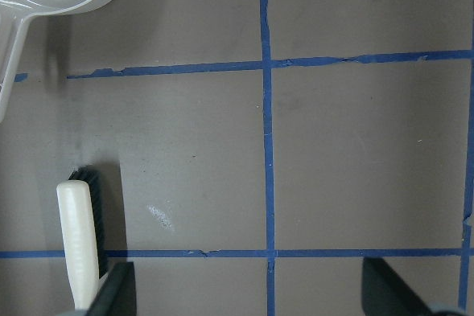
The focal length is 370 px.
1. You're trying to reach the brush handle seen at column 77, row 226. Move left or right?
left
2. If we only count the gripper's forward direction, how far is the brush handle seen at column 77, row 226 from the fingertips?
273 millimetres
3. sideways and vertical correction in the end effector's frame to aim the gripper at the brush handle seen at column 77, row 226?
178 millimetres to the left / 83 millimetres down
